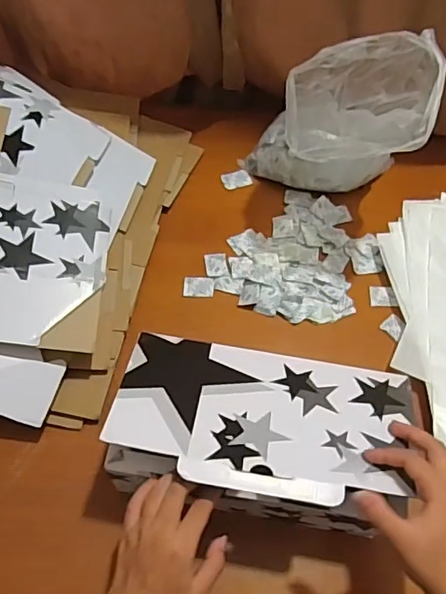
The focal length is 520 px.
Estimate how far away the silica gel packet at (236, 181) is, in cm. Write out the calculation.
Endpoints: (222, 184), (251, 176)
Real size ≈ 4.5 cm
Apparent size = √((251 - 222)² + (184 - 176)²) = 30 px
Depth = focal length · real size / apparent size = 520 · 4.5 / 30 = 78.0 cm
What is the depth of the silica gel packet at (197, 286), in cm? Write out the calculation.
Endpoints: (182, 287), (214, 287)
Real size ≈ 4.2 cm
Apparent size = 214 - 182 = 32 px
Depth = focal length · real size / apparent size = 520 · 4.2 / 32 = 68.2 cm
